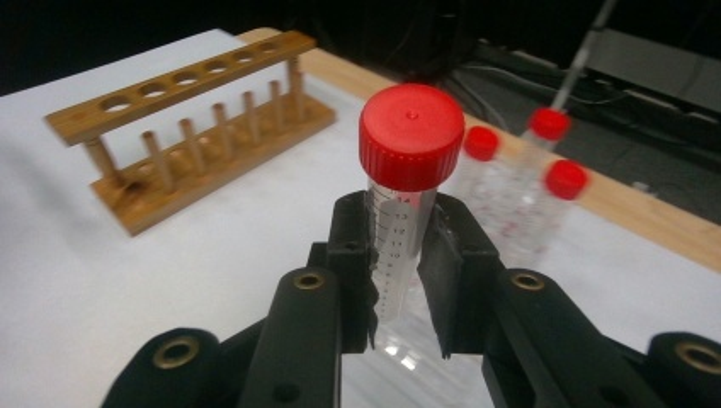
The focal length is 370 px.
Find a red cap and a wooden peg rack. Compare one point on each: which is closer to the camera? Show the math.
Red cap: pixel (412, 114), depth ≈ 6.0 cm
Wooden peg rack: pixel (147, 191), depth ≈ 31.6 cm
Compare the depths: 6.0 < 31.6
Closer to the camera: red cap
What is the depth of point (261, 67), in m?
0.35
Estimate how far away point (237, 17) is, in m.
1.26
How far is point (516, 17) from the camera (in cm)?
190.6
